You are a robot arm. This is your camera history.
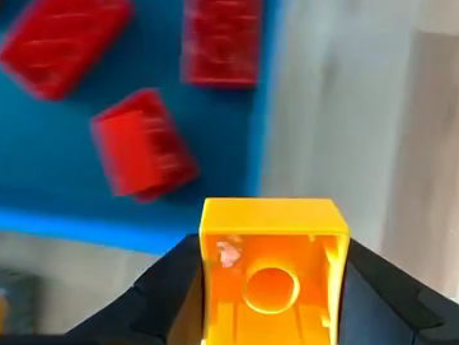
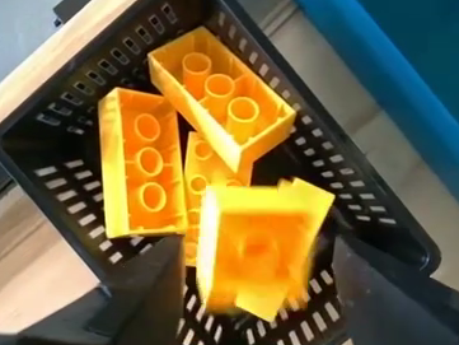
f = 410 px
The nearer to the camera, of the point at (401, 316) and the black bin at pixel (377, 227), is the point at (401, 316).
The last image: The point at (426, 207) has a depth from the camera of 21.5 cm.
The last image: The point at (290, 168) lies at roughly 21.0 cm from the camera.
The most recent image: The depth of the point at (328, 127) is 16.4 cm.
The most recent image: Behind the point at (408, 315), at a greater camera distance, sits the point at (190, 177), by 12.4 cm.
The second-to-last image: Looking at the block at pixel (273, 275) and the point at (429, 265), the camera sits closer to the block at pixel (273, 275).
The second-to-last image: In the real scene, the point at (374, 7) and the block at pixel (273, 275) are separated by 17.7 cm, point to point.
